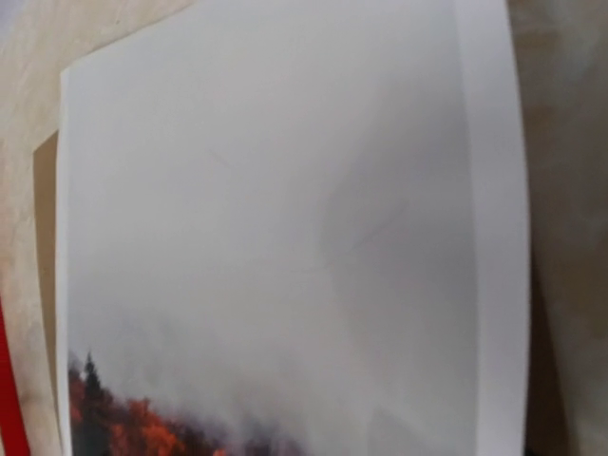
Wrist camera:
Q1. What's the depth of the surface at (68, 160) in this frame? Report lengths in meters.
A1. 0.292 meters

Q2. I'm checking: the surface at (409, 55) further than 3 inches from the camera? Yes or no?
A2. yes

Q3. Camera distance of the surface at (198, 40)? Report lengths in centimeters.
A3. 21.7 centimeters

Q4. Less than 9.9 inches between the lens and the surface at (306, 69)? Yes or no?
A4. yes

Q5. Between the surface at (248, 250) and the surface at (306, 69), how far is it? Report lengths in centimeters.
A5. 7.3 centimeters

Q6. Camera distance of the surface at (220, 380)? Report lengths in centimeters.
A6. 19.5 centimeters

